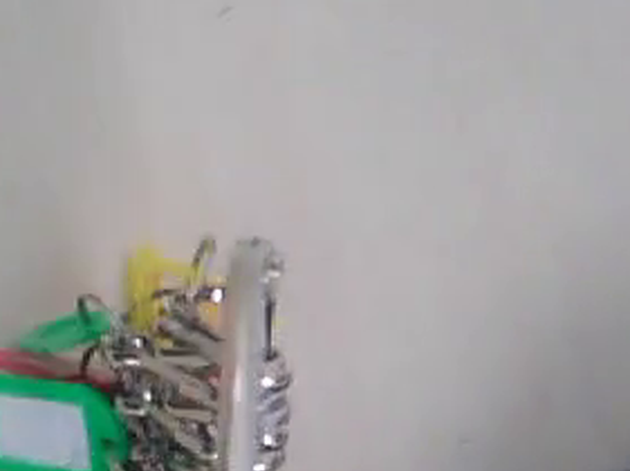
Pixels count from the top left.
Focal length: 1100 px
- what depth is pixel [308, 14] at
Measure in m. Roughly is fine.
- 0.32 meters.
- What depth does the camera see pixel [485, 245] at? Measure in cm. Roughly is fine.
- 35 centimeters.
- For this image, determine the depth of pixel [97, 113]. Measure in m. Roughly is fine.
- 0.28 meters.
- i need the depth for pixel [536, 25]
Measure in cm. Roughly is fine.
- 37 centimeters.
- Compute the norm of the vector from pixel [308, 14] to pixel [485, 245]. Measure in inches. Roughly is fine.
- 4 inches.
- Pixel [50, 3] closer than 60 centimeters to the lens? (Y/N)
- Y.
